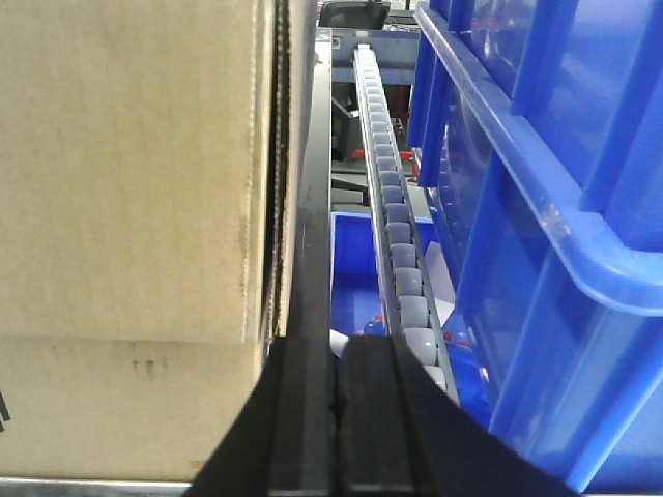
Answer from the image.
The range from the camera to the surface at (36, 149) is 145 mm.
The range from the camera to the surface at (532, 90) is 280 mm.
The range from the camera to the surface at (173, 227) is 161 mm.
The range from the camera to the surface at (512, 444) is 296 mm.
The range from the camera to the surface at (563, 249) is 202 mm.
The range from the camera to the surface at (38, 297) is 173 mm.
